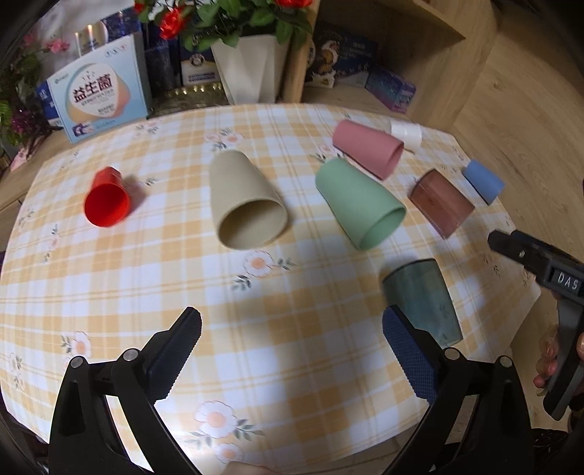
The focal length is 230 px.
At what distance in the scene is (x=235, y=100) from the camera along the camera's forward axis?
0.428m

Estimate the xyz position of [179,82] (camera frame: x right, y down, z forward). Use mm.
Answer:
(-341, -492, 495)

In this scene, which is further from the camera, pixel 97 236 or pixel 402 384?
pixel 97 236

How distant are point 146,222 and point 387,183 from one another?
0.361 m

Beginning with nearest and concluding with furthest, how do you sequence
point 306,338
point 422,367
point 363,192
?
point 422,367, point 306,338, point 363,192

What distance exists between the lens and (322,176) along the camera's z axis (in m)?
0.264

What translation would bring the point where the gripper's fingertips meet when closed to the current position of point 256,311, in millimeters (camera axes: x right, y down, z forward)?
(-33, 31, 79)

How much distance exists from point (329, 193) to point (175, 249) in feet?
0.625

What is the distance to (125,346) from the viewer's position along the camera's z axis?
165mm

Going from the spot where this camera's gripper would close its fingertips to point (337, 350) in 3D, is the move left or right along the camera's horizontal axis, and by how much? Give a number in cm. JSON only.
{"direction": "right", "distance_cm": 4.5}

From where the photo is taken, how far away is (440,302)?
0.577 feet

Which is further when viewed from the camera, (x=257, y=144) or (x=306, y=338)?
(x=257, y=144)

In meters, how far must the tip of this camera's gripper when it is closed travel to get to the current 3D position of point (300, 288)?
0.098

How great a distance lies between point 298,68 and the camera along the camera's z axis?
1.158 ft

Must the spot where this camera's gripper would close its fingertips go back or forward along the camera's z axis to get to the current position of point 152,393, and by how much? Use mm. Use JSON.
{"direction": "back", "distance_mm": 76}

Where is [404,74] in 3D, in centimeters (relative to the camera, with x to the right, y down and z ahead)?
(38.4, -56.7, 52.4)

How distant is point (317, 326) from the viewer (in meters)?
0.210

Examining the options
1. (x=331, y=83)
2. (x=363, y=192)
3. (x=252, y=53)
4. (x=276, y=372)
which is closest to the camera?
(x=276, y=372)

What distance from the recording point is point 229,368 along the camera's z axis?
17.7 centimetres

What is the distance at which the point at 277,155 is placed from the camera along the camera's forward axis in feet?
1.080

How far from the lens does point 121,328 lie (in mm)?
173

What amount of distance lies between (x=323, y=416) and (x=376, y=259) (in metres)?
0.186

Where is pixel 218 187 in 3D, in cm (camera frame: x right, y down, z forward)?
(-7.2, -5.6, 21.3)

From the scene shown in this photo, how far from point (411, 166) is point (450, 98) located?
373mm

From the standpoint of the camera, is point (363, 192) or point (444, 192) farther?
point (444, 192)

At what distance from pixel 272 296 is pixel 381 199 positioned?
0.483 feet

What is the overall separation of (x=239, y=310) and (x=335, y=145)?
302 millimetres
